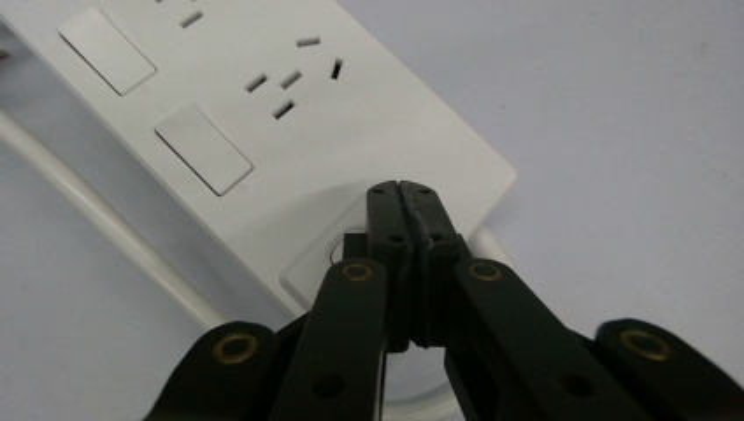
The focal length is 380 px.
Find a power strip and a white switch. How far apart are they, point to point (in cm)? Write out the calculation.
Power strip: at (262, 104), depth ≈ 12.2 cm
White switch: at (88, 30), depth ≈ 11.9 cm
Difference across the image ≈ 5.8 cm
Depth difference = 12.2 - 11.9 = 0.3 cm
Straight-line distance = √(difference across the image² + depth difference²) = √(5.8² + 0.3²) = 5.8 cm
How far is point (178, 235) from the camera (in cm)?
13.2
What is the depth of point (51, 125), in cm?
13.4
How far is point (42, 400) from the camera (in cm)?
11.4
